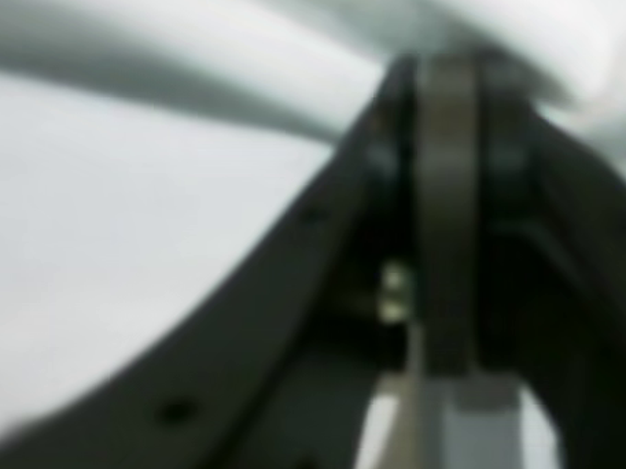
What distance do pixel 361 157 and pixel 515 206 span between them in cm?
2.0

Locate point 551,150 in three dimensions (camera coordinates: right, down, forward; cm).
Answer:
(2.9, -1.0, 8.9)

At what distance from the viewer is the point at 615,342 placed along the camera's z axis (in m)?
0.066

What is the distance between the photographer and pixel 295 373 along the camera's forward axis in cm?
7.0

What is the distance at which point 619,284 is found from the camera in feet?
0.228

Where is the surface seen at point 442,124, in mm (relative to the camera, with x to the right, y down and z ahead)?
(17, -14, 93)

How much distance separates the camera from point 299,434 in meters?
0.074

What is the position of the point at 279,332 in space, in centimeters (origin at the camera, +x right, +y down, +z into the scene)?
(-0.2, 0.9, 7.1)

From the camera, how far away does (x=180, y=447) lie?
0.197ft

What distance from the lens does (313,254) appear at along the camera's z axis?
8.0cm

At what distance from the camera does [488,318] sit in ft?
0.323

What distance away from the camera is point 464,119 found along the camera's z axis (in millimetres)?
94

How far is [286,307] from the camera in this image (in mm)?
73
